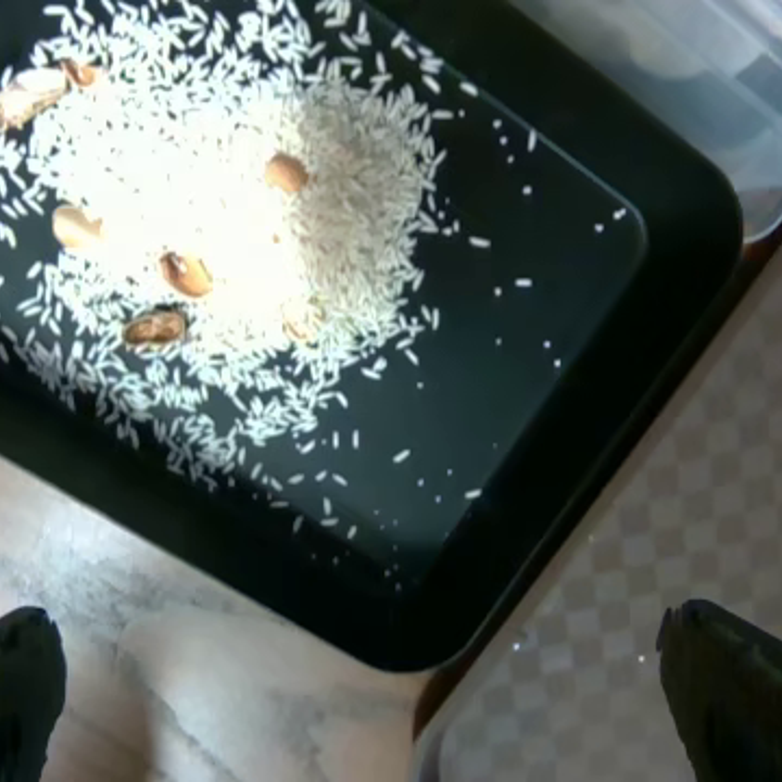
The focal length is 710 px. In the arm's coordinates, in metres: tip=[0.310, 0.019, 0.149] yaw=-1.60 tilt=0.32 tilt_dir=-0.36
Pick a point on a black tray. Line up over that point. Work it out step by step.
Black tray: at (398, 589)
Going straight down, the gripper lands at: (305, 421)
Offset right in the image ≈ 0.035 m
Offset up in the image ≈ -0.064 m
Image right, in the arm's axes = (cos(yaw), sin(yaw)) = (cos(-1.60), sin(-1.60)) = (-0.029, -1.000)
Image up, in the arm's axes = (-sin(yaw), cos(yaw)) = (1.000, -0.029)
Move = offset right × image right + offset up × image up = 0.035 × (-0.029, -1.000) + (-0.064) × (1.000, -0.029) = (-0.065, -0.033) m
Goal = tip + move = (0.310, 0.019) + (-0.065, -0.033) = (0.245, -0.014) m
Distance to move = √((-0.065)² + (-0.033)²) = 0.073 m
Lined up before moving (within 0.02 m)? 0.073 ≥ 0.02, so no
